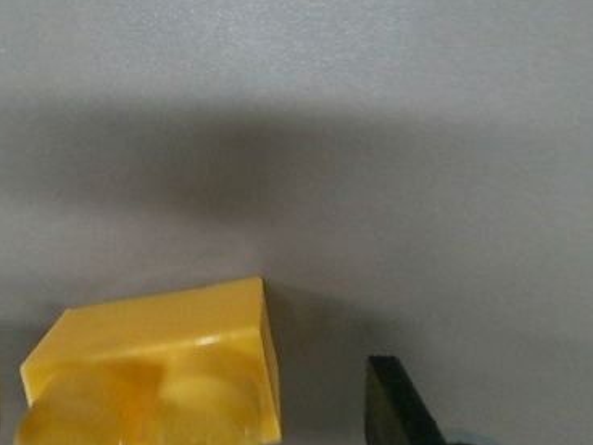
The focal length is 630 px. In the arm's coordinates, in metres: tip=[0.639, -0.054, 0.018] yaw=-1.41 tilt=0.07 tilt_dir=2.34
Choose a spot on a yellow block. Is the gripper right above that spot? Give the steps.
Yellow block: pixel (163, 378)
Going straight down, the gripper lands at: (185, 367)
Error right in the picture ≈ -0.004 m
Error up in the picture ≈ 0.003 m
Picture right, in the arm's axes = (cos(yaw), sin(yaw)) = (cos(-1.41), sin(-1.41)) = (0.160, -0.987)
Picture up, in the arm's axes = (-sin(yaw), cos(yaw)) = (0.987, 0.160)
Move = error right * picture right + error up * picture up = -0.004 * (0.160, -0.987) + 0.003 * (0.987, 0.160) = (0.002, 0.004) m
Target = tip + move = (0.639, -0.054) + (0.002, 0.004) = (0.641, -0.050) m
Distance to move = sqrt(0.002^2 + 0.004^2) = 0.004 m
Lined up (within 0.02 m)? 0.004 < 0.02, so yes
